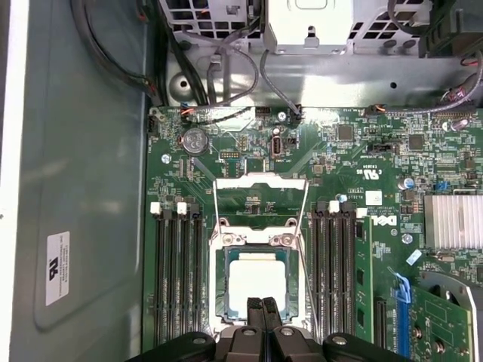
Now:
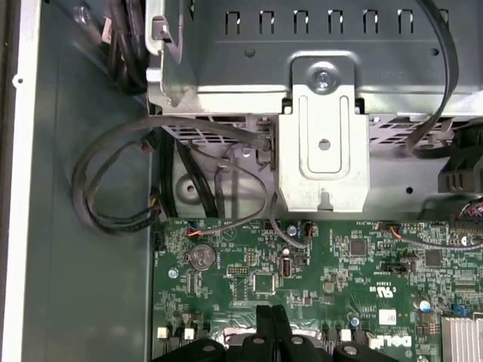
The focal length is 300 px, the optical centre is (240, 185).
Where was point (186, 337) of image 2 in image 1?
[179, 211]
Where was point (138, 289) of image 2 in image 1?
[132, 163]
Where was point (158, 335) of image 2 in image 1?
[151, 211]
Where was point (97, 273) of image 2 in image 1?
[94, 102]
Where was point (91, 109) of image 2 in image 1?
out of view
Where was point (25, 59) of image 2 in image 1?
out of view
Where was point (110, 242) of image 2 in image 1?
[106, 87]
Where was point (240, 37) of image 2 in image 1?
out of view
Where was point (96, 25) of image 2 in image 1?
out of view
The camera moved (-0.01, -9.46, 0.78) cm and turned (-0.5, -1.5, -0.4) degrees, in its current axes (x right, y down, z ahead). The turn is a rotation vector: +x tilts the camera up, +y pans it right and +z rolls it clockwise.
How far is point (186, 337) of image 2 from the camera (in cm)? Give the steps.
Same point in image 1: (179, 211)
Lens distortion: small
Without the rotation = (179, 211) rotated by (0.5, 1.5, 0.4) degrees = (187, 208)
Disparity in y = 208 - 337 = -129 px
Pixels from centre = 208 - 185 = 23 px
Depth = (focal length * move down - pixels from centre * move ahead) / disparity = (300 * (-9.46) - 23 * 0.78) / (-129) = (-2838 - 17.94) / (-129) = -2855.94 / (-129) = 22.1 cm
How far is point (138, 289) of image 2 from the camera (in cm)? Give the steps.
Same point in image 1: (132, 163)
Lens distortion: small
Without the rotation = (132, 163) rotated by (0.5, 1.5, 0.4) degrees = (141, 160)
Disparity in y = 160 - 289 = -129 px
Pixels from centre = 160 - 185 = -25 px
Depth = (focal length * move down - pixels from centre * move ahead) / disparity = (300 * (-9.46) - (-25) * 0.78) / (-129) = (-2838 - (-19.5)) / (-129) = -2818.5 / (-129) = 21.8 cm
